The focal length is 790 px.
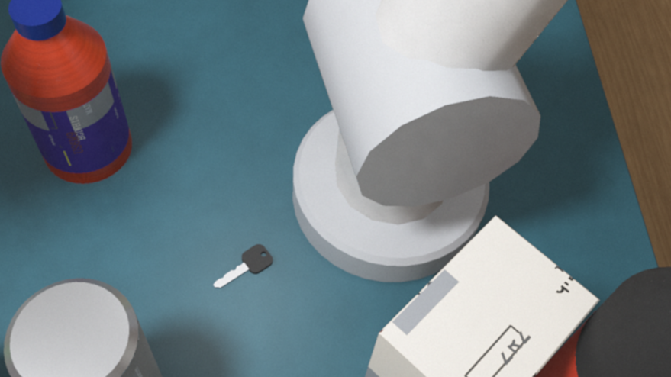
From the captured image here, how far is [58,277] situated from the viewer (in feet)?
1.780

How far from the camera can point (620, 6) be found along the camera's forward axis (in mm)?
1838

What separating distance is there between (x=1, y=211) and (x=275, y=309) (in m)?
0.209

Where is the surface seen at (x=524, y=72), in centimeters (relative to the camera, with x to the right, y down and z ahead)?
(15.7, -9.7, 65.9)

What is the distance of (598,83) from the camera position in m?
0.658

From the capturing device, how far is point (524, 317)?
36.7 centimetres

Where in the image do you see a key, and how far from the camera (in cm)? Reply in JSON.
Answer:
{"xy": [249, 264], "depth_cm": 55.3}

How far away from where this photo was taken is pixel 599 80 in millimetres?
659

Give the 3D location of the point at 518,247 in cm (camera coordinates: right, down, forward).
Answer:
(8.9, 2.9, 38.5)

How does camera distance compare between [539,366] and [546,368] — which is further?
[546,368]

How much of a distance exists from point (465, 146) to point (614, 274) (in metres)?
0.207

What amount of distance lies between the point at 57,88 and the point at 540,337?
12.59 inches

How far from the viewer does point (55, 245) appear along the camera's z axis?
0.554m

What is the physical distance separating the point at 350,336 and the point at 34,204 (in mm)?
245

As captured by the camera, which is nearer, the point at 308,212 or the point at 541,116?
the point at 308,212

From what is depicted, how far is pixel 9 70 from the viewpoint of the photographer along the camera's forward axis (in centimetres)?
49.1

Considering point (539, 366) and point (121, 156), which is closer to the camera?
point (539, 366)

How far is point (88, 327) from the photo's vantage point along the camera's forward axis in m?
0.400

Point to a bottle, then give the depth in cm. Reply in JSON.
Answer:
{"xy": [66, 91], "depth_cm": 49.0}
